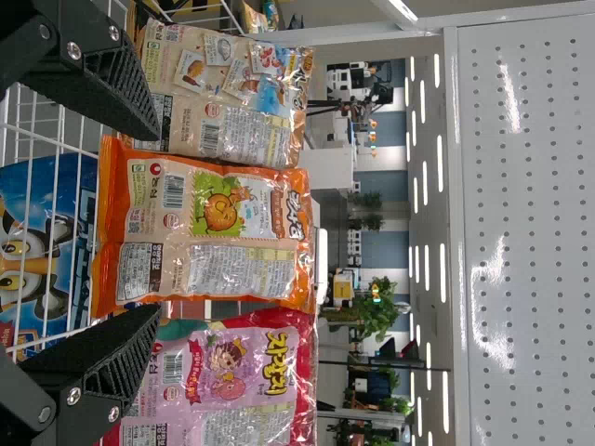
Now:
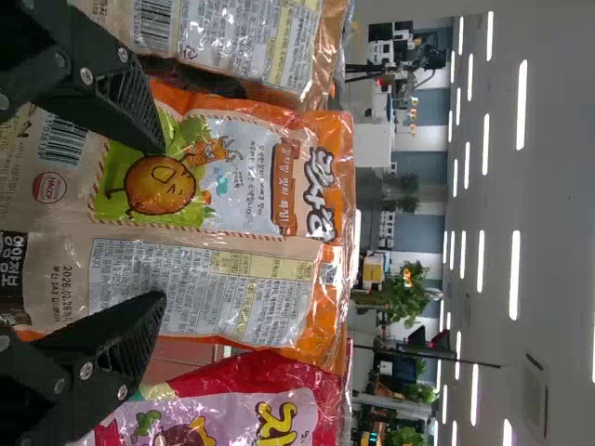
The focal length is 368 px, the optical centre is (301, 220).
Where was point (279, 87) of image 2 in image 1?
[271, 167]
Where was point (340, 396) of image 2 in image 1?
[311, 329]
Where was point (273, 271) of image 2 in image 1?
[275, 256]
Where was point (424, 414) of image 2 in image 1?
[398, 423]
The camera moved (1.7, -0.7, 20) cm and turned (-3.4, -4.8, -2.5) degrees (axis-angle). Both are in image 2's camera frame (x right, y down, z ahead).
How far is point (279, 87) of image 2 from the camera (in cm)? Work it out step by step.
Match in image 1: (271, 167)
Lens distortion: small
Corrected for the turn = (271, 167) rotated by (3.4, 4.8, 2.5) degrees = (305, 144)
Shift in y = 144 - 87 = 57 px
Pixels from centre = 144 - 220 = -76 px
Depth = (focal length * move down - pixels from centre * move ahead) / shift = (368 * (-0.7) - (-76) * 20) / 57 = (-257.6 - (-1520)) / 57 = 1262.4 / 57 = 22.1 cm
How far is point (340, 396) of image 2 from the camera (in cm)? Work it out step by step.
Match in image 1: (311, 329)
Lens distortion: small
Corrected for the turn = (311, 329) rotated by (3.4, 4.8, 2.5) degrees = (337, 307)
Shift in y = 307 - 396 = -89 px
Pixels from centre = 307 - 220 = 87 px
Depth = (focal length * move down - pixels from centre * move ahead) / shift = (368 * (-0.7) - 87 * 20) / (-89) = (-257.6 - 1740) / (-89) = -1997.6 / (-89) = 22.4 cm
